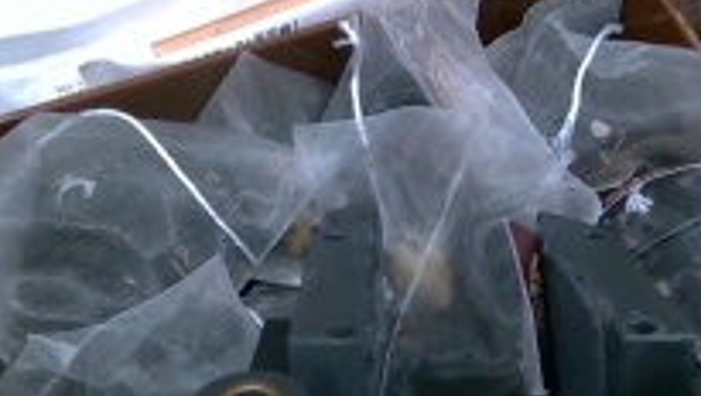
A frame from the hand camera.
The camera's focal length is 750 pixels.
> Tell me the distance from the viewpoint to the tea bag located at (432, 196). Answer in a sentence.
The tea bag located at (432, 196) sits about 4.2 inches away.
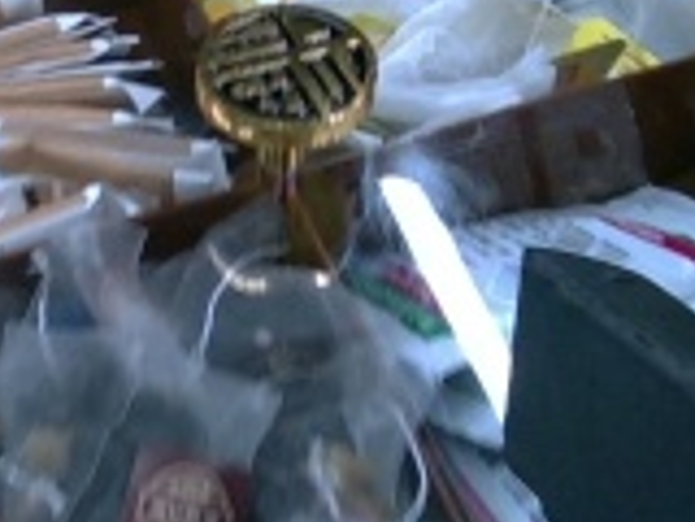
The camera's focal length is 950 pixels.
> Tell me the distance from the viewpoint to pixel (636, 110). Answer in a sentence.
Pixel (636, 110) sits about 9.2 inches away.
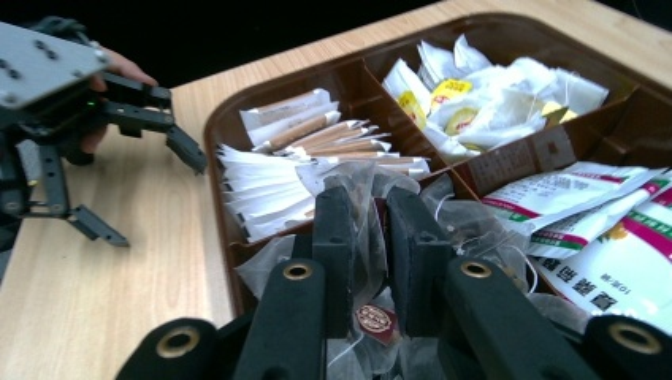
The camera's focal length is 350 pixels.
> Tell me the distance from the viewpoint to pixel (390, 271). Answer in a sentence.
Pixel (390, 271) sits about 3.7 inches away.
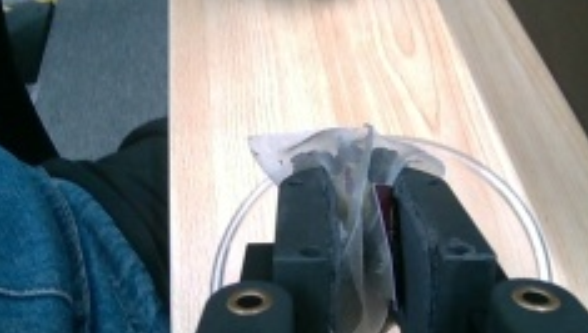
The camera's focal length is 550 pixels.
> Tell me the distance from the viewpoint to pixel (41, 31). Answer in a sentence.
Pixel (41, 31) sits about 55.7 inches away.
